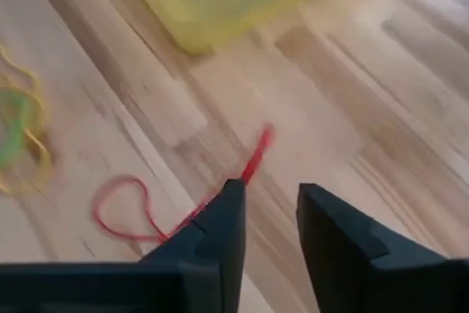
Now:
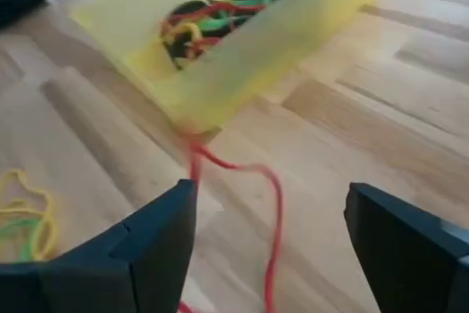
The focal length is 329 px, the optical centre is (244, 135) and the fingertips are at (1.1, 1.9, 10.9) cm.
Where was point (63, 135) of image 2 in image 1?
[47, 16]
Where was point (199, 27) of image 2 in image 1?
out of view
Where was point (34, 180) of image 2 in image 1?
[16, 56]
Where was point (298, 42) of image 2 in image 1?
out of view
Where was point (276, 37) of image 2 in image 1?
out of view
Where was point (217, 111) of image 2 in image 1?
[217, 36]
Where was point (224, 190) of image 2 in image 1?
[212, 109]
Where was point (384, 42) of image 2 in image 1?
[374, 9]
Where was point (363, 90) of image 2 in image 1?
[346, 50]
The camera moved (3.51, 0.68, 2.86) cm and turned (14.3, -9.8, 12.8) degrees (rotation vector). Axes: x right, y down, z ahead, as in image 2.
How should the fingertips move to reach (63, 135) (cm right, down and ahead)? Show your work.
Match in image 1: (47, 16)
Lens distortion: small
Corrected for the turn = (47, 16) rotated by (-14.3, 9.8, -12.8) degrees = (113, 143)
Disparity in x = 113 - 63 = 50 px
Pixels from centre = 113 - 244 = -131 px
Depth = (focal length · move right - pixels from centre · move ahead) / disparity = (329 · 3.51 - (-131) · 2.86) / 50 = (1154.79 - (-374.66)) / 50 = 1529.45 / 50 = 30.6 cm
Right of the camera ≈ -17.0 cm
Down from the camera ≈ 0.1 cm
From the fingertips = (right, down, depth) - fingertips = (-17.0, 0.1, 30.6) - (1.1, 1.9, 10.9) = (-18.1, -1.8, 19.7) cm
Between the fingers? no
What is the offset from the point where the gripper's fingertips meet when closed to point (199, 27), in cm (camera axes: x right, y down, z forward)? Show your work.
Match in image 1: out of view, so can't triangulate
Estimated depth ≈ 30.4 cm
Right of the camera = (x - centre x) · depth / focal length = (199 - 244) · 30.4 / 329 = -4.2 cm
Down from the camera = (y - centre y) · depth / focal length = (27 - 135) · 30.4 / 329 = -10.0 cm
From the fingertips = (right, down, depth) - fingertips = (-4.2, -10.0, 30.4) - (1.1, 1.9, 10.9) = (-5.3, -11.9, 19.5) cm
Between the fingers? no
